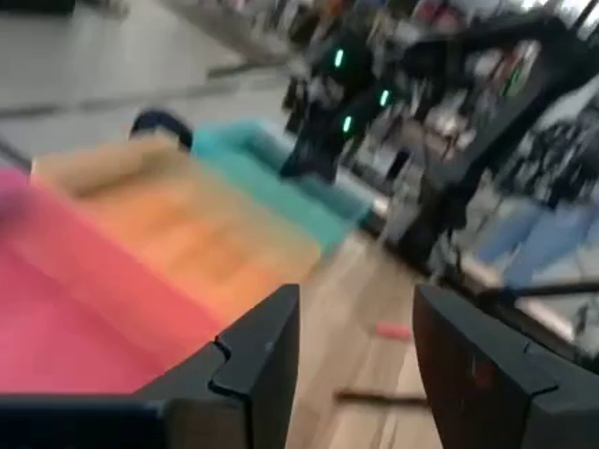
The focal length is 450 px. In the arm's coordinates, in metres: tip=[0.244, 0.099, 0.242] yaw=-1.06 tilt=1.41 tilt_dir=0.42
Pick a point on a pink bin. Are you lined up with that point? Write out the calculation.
Pink bin: at (0, 287)
Spot straight below the gripper: below the picture
Error right in the picture ≈ -0.170 m
Error up in the picture ≈ 0.202 m
Picture right, in the arm's axes = (cos(yaw), sin(yaw)) = (cos(-1.06), sin(-1.06)) = (0.489, -0.872)
Picture up, in the arm's axes = (-sin(yaw), cos(yaw)) = (0.872, 0.489)
Move = error right × picture right + error up × picture up = -0.170 × (0.489, -0.872) + 0.202 × (0.872, 0.489) = (0.093, 0.247) m
New position = tip + move = (0.244, 0.099) + (0.093, 0.247) = (0.337, 0.346) m
Distance to move = √(0.093² + 0.247²) = 0.264 m
Lined up (within 0.02 m)? 0.264 ≥ 0.02, so no
